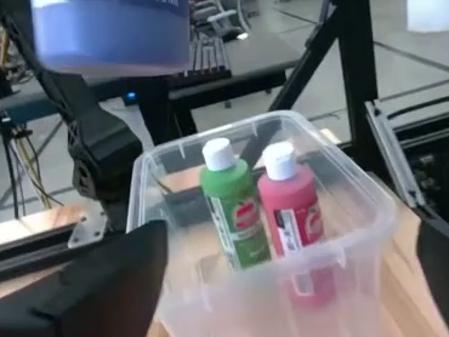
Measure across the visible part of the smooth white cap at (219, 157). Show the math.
True size ≈ 3.1 cm
Edge pixels: (212, 139), (224, 168)
Size in pixels = √((224 − 212)² + (168 − 139)²) = 31 px
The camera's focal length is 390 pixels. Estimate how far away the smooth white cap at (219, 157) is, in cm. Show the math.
Distance = focal length × true size / size in pixels = 390 × 3.1 / 31 = 39.0 cm
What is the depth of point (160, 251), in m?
0.10
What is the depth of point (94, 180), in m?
0.51
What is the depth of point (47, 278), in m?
0.07
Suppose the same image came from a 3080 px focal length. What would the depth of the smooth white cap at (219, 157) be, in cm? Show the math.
Distance = focal length × true size / size in pixels = 3080 × 3.1 / 31 = 308.0 cm
